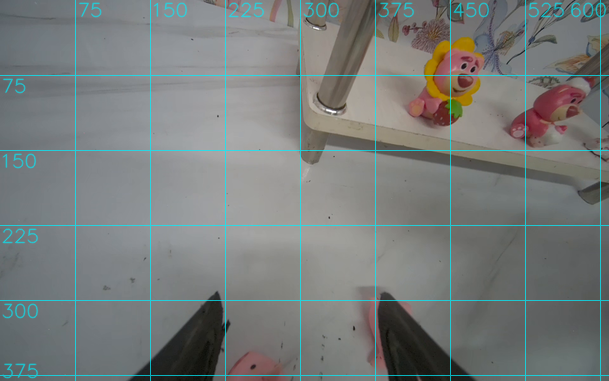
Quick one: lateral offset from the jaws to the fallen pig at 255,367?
left 2.6 cm
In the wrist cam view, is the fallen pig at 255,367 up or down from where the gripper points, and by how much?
down 6.0 cm
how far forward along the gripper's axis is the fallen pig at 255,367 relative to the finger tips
0.7 cm
